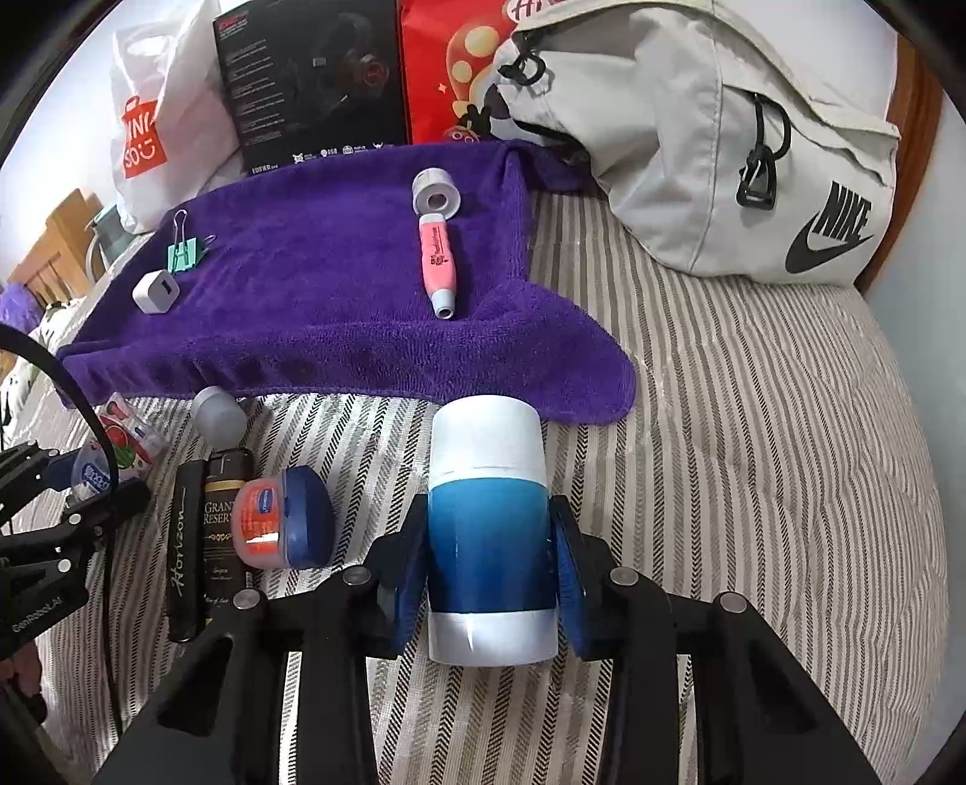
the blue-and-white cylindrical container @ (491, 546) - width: 3 centimeters.
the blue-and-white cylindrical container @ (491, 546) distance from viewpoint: 9 centimeters.
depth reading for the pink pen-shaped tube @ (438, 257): 17 centimeters.
